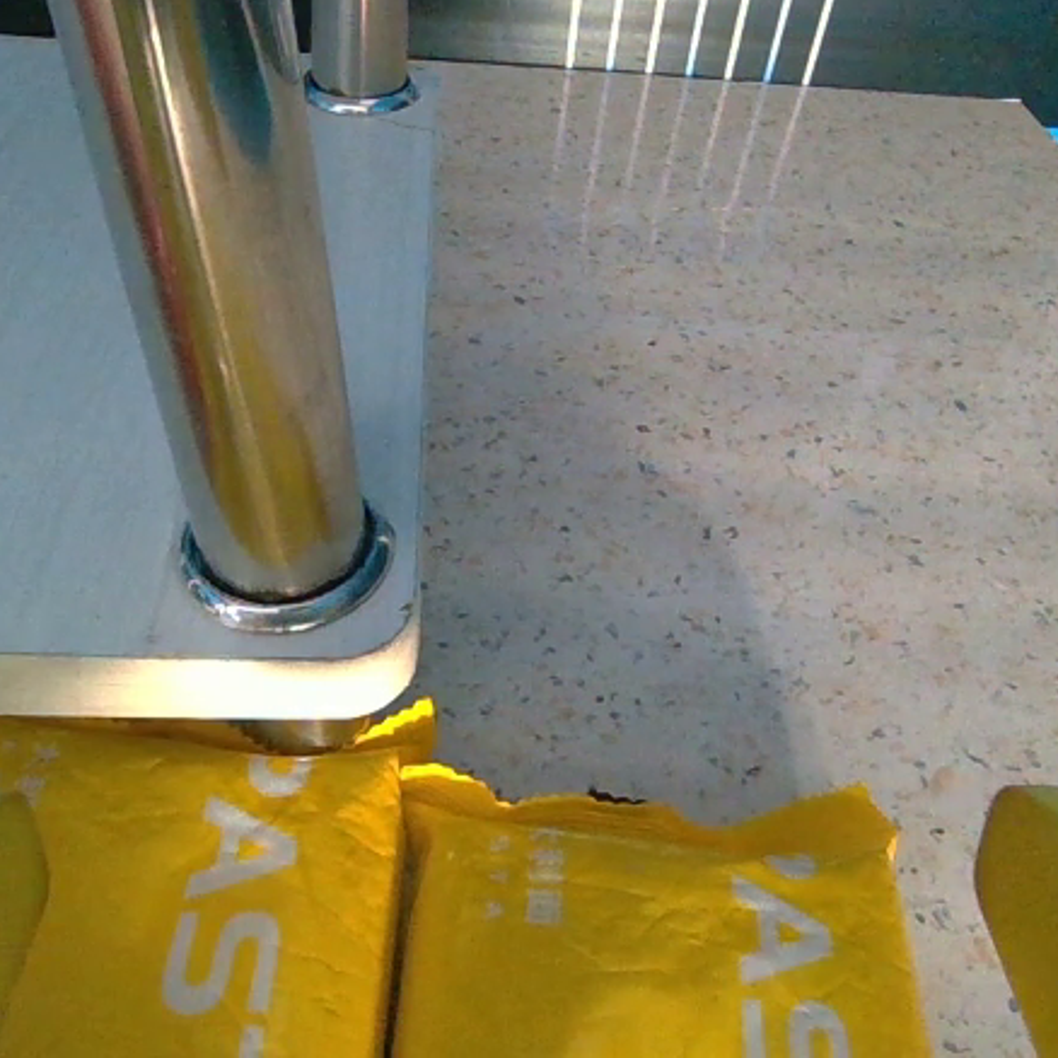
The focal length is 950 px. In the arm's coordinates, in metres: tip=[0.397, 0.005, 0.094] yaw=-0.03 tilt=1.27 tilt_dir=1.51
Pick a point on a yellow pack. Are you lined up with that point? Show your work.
Yellow pack: pixel (583, 926)
Where the gripper would land, going straight down: (474, 1022)
Gap right in the picture ≈ 0.016 m
Gap up in the picture ≈ 0.012 m
Picture right, in the arm's axes = (cos(yaw), sin(yaw)) = (cos(-0.03), sin(-0.03)) = (1.000, -0.030)
Picture up, in the arm's axes = (-sin(yaw), cos(yaw)) = (0.030, 1.000)
Move = gap right × picture right + gap up × picture up = 0.016 × (1.000, -0.030) + 0.012 × (0.030, 1.000) = (0.016, 0.012) m
Goal = tip + move = (0.397, 0.005) + (0.016, 0.012) = (0.413, 0.017) m
Distance to move = √(0.016² + 0.012²) = 0.02000 m
Lined up (within 0.02 m)? 0.02000 ≥ 0.02, so no
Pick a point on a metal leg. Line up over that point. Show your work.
Metal leg: pixel (358, 78)
Where the gripper would land, going straight down: (474, 1022)
Gap right in the picture ≈ -0.036 m
Gap up in the picture ≈ 0.205 m
Picture right, in the arm's axes = (cos(yaw), sin(yaw)) = (cos(-0.03), sin(-0.03)) = (1.000, -0.030)
Picture up, in the arm's axes = (-sin(yaw), cos(yaw)) = (0.030, 1.000)
Move = gap right × picture right + gap up × picture up = -0.036 × (1.000, -0.030) + 0.205 × (0.030, 1.000) = (-0.030, 0.206) m
Goal = tip + move = (0.397, 0.005) + (-0.030, 0.206) = (0.367, 0.211) m
Distance to move = √((-0.030)² + 0.206²) = 0.208 m
Lined up before moving (within 0.02 m)? 0.208 ≥ 0.02, so no
